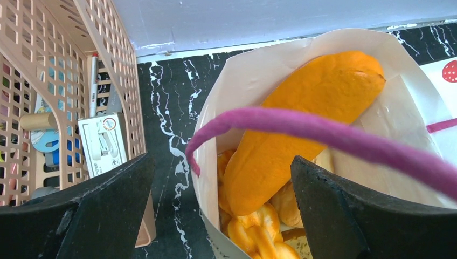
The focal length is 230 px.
<question>Should the gripper move to the right or to the left in order to pull away from the orange fake bread at (332, 88)?
a: left
b: right</question>
<answer>a</answer>
<question>From the wrist camera's view, toward which side should the paper bag at (397, 117) be moved to get in line with the gripper?
a: right
b: left</question>
<answer>b</answer>
